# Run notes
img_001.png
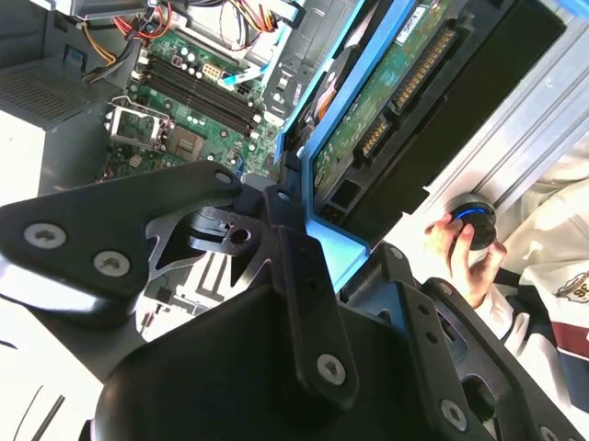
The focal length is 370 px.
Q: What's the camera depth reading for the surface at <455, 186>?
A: 0.497 metres
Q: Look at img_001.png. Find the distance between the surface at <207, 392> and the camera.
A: 0.058 metres
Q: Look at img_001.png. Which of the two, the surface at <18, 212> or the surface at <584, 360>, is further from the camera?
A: the surface at <584, 360>
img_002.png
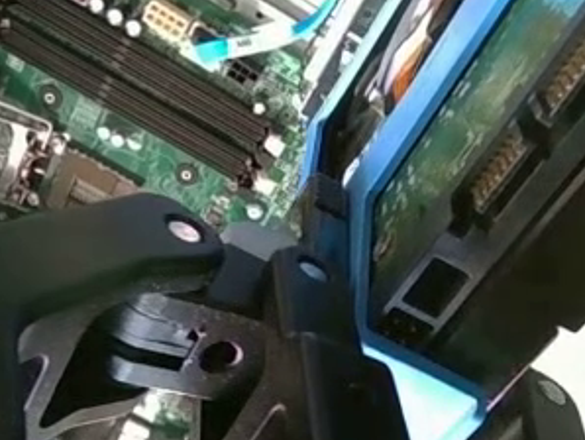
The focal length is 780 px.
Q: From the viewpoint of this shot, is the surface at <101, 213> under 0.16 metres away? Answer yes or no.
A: yes
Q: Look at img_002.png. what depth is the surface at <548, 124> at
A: 0.114 metres
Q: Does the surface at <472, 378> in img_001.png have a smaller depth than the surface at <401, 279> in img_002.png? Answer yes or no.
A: yes
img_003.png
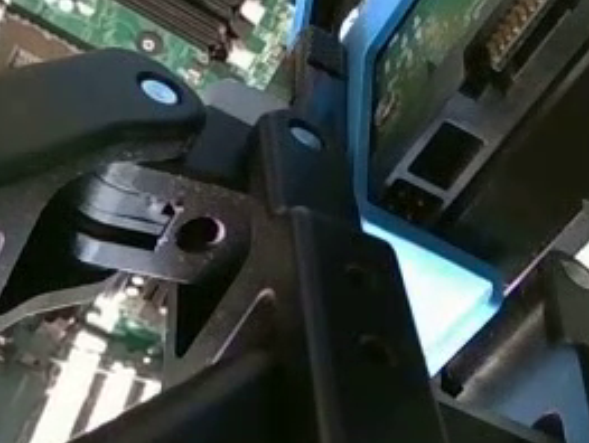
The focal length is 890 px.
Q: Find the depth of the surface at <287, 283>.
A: 0.091 metres
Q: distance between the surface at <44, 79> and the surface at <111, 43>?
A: 0.285 metres
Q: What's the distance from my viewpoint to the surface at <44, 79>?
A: 0.106 metres
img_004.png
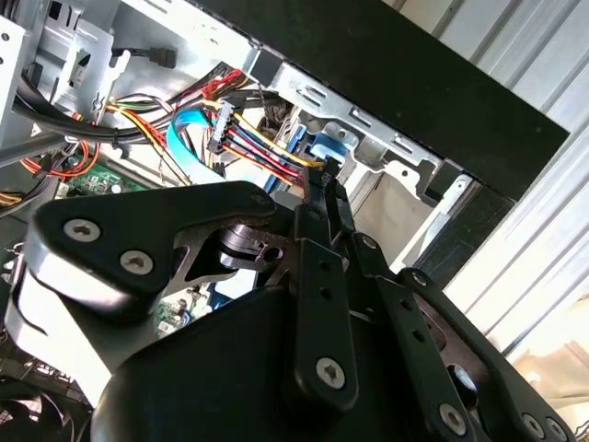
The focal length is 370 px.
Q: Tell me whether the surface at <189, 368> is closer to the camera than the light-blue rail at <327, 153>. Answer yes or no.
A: yes
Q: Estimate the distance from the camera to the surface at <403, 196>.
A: 0.250 metres
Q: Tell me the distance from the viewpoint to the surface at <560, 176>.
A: 0.341 metres
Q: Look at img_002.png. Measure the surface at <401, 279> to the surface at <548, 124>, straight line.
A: 0.034 metres
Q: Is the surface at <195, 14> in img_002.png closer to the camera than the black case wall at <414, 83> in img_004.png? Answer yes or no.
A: no
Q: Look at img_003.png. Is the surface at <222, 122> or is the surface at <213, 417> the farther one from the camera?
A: the surface at <222, 122>
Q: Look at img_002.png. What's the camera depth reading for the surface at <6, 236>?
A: 0.096 metres
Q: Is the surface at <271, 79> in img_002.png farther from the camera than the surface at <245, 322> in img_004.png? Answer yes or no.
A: yes
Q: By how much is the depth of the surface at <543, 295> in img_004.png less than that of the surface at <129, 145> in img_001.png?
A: 0.075 metres
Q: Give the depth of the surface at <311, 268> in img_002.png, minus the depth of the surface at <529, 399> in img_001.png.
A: 0.036 metres
